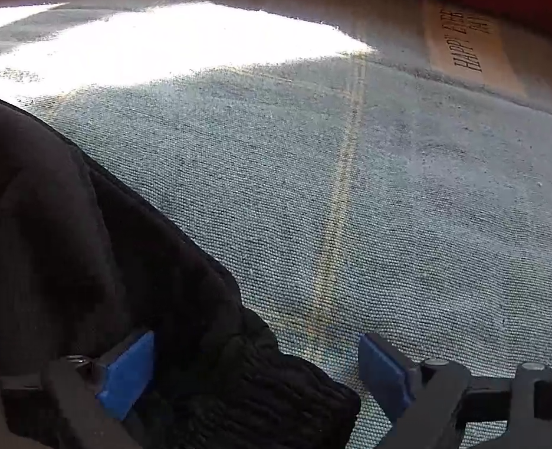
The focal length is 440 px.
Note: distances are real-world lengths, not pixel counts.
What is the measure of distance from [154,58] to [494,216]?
0.715 ft

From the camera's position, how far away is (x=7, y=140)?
164 millimetres

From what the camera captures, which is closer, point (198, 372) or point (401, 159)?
point (198, 372)

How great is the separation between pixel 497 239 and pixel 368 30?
0.626 ft

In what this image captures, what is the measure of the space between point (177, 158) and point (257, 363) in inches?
4.67

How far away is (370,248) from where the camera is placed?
0.608 feet

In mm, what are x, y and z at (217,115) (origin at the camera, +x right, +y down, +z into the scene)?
(-30, -58, 226)

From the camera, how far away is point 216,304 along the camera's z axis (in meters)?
0.13

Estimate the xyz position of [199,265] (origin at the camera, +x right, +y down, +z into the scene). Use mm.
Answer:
(-25, 13, 140)

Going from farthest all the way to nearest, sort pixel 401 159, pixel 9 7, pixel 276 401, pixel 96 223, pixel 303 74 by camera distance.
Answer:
pixel 9 7, pixel 303 74, pixel 401 159, pixel 96 223, pixel 276 401

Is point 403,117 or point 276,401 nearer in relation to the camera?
point 276,401

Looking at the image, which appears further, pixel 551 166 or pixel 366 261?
pixel 551 166

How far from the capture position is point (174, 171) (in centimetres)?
19.9

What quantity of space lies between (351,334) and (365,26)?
0.808 feet

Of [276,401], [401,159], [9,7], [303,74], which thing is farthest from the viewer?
[9,7]

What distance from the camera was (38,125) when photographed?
0.17 metres

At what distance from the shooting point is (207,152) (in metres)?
0.21

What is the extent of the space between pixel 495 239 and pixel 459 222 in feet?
0.07

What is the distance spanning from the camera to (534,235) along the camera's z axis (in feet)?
0.65

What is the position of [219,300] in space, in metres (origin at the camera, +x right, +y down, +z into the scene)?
(-0.017, 0.023, 0.133)

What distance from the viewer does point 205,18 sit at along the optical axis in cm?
29.2

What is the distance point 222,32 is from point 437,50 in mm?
160

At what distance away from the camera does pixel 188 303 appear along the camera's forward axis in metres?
0.13
